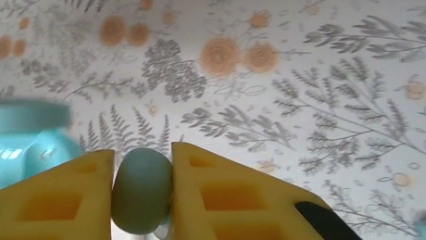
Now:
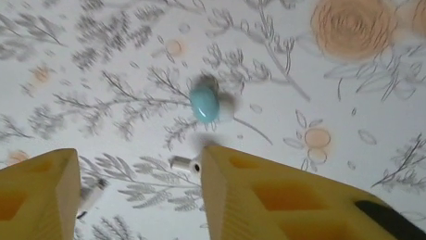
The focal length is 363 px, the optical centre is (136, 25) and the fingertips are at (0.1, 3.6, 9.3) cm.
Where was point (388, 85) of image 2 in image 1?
out of view
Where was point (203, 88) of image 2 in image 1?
out of view
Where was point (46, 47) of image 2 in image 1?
[277, 147]
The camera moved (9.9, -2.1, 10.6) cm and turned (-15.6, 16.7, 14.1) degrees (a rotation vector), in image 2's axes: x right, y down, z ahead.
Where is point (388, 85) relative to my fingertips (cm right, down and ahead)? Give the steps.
Match in image 1: out of view, so can't triangulate
Depth by eye ≈ 18.6 cm
Right of the camera ≈ 13.1 cm
Down from the camera ≈ 3.1 cm
Offset = (right, down, depth) − fingertips = (13.1, 3.1, 18.6) − (0.1, 3.6, 9.3) = (13.0, -0.5, 9.3) cm
Is that point where the fingertips would close? no
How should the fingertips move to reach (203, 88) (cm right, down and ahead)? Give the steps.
Match in image 1: out of view, so can't triangulate
Depth by eye ≈ 20.8 cm
Right of the camera = (x − centre x) × depth ÷ focal length = (203 − 136) × 20.8 ÷ 363 = 3.8 cm
Down from the camera = (y − centre y) × depth ÷ focal length = (88 − 25) × 20.8 ÷ 363 = 3.6 cm
Offset = (right, down, depth) − fingertips = (3.8, 3.6, 20.8) − (0.1, 3.6, 9.3) = (3.7, 0.0, 11.5) cm
Is that point where the fingertips would close? no
